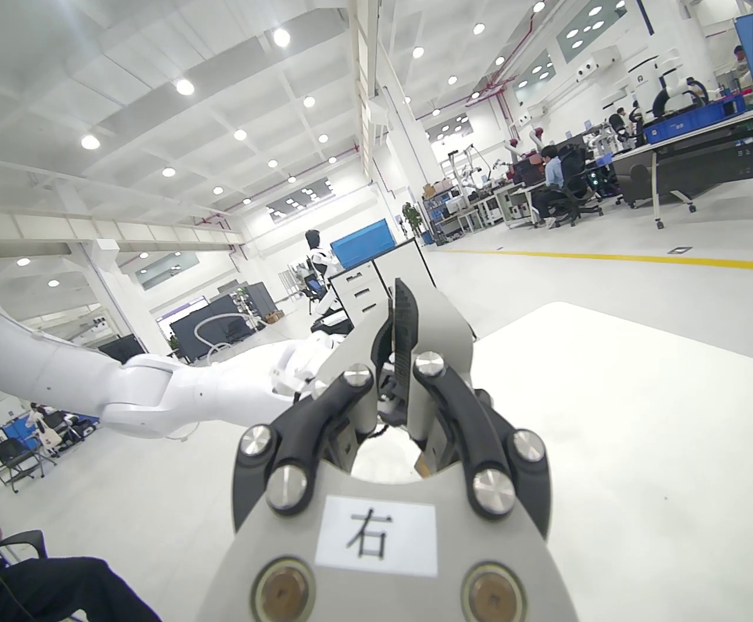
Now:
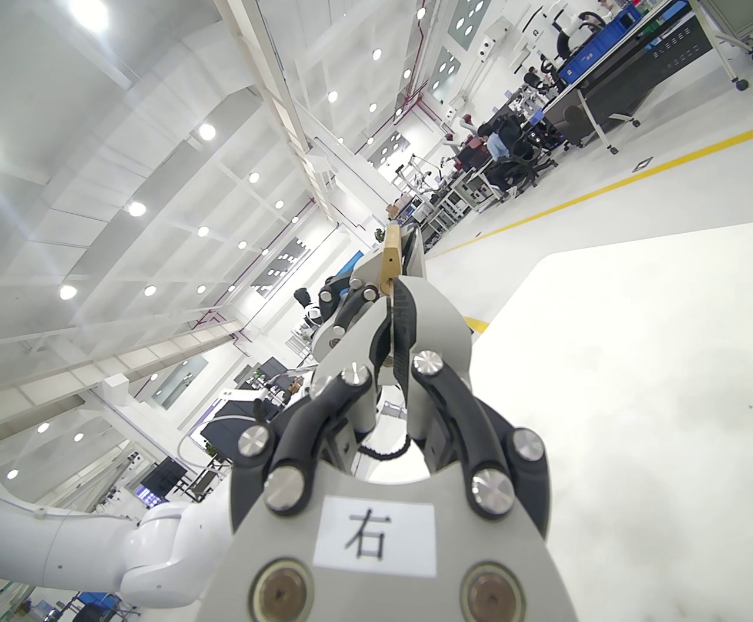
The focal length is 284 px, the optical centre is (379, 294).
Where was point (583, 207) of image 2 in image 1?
[606, 266]
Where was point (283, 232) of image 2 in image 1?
[316, 167]
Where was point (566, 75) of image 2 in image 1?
[649, 134]
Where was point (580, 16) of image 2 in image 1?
[687, 81]
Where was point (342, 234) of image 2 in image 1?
[371, 193]
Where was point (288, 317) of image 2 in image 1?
[290, 250]
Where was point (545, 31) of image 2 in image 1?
[650, 81]
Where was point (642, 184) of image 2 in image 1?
[672, 268]
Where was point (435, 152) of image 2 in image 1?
[493, 150]
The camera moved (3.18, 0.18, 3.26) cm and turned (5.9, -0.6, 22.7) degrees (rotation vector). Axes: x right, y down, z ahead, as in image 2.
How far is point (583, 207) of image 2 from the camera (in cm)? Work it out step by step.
In image 1: (606, 266)
Lens distortion: small
Without the rotation = (606, 266) rotated by (-5.9, 0.6, -22.7) degrees = (584, 210)
Shift in y = 210 − 207 = 3 px, too small to triangulate
Estimated depth ≈ 244.4 cm
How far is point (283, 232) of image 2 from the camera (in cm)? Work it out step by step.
In image 1: (316, 167)
Lens distortion: small
Without the rotation = (316, 167) rotated by (-5.9, 0.6, -22.7) degrees = (284, 232)
Shift in x = 284 − 283 = 1 px, too small to triangulate
Estimated depth ≈ 698.7 cm
